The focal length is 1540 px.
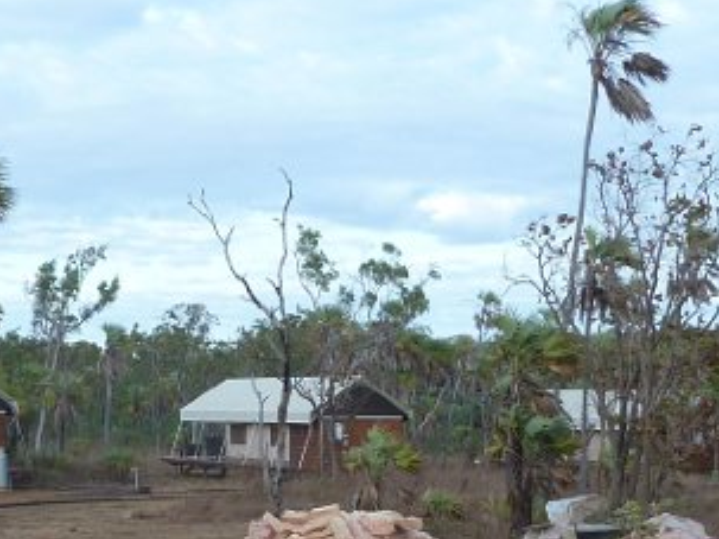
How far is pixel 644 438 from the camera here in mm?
21805

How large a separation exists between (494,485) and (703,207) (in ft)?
29.8

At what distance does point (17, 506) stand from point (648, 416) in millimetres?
17746

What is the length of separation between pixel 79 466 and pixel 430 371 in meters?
14.3

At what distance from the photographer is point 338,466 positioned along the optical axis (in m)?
41.8

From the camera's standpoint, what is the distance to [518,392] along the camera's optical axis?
22668mm

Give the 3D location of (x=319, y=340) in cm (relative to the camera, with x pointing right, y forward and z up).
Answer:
(-114, 4318, -201)

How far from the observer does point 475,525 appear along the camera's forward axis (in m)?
22.2

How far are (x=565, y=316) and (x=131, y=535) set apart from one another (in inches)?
331

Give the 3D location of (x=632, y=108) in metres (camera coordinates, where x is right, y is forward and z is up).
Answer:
(4.78, 27.62, 2.81)

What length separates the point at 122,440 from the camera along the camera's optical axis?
6300 centimetres

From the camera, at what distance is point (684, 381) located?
22.5m

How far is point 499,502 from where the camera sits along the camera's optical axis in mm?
22748

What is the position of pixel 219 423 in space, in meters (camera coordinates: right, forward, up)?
(-4.97, 54.17, -5.47)

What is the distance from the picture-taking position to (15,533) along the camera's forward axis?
1071 inches

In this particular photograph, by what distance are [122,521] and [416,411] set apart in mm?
25804

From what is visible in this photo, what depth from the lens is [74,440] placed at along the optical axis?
56.8m

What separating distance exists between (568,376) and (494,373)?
4.02ft
